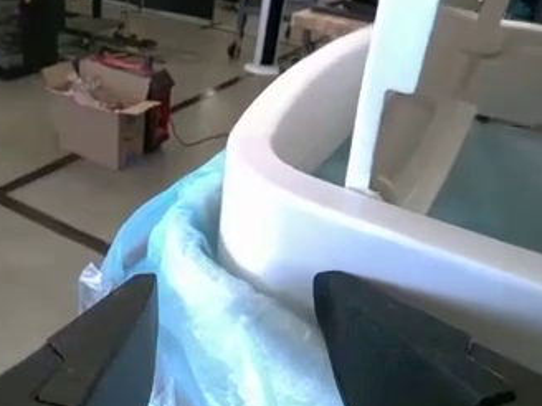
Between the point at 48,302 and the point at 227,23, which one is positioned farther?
the point at 227,23

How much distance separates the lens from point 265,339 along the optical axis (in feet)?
0.364

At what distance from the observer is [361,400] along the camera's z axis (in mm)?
89

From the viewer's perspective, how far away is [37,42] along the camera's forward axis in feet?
10.702

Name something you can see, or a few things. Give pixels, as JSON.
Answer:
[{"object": "bag", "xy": [212, 314]}]

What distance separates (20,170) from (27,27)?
136.1 centimetres

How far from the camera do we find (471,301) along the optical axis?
0.099 metres

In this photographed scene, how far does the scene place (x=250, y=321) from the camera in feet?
0.367

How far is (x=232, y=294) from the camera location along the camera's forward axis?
11.4 centimetres

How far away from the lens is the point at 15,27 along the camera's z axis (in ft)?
10.160

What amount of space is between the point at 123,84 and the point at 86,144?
0.331 meters

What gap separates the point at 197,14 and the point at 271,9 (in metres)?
1.101

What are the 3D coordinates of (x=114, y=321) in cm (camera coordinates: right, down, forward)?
(-2.3, 1.8, 7.8)

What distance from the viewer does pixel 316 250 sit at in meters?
0.108

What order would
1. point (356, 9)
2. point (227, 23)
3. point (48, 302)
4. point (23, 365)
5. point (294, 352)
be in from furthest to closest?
point (227, 23) > point (356, 9) > point (48, 302) > point (294, 352) > point (23, 365)

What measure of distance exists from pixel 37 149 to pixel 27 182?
33.3 cm

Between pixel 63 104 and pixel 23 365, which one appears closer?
pixel 23 365

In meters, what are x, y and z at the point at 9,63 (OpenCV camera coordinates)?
(-1.662, -0.892, 3.188)
